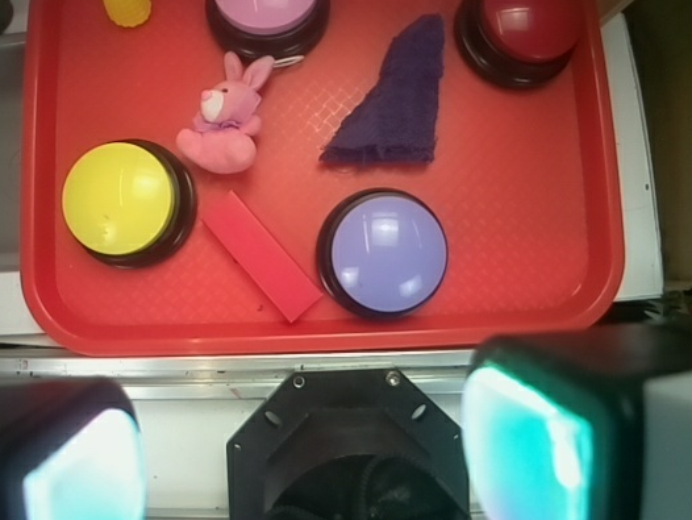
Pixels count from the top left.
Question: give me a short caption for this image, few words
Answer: Robot gripper over assorted items on a tray

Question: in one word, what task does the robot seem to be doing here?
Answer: Manipulation

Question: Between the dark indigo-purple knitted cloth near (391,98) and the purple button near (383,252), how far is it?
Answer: About 10.5cm

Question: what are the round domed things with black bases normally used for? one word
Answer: Pressing

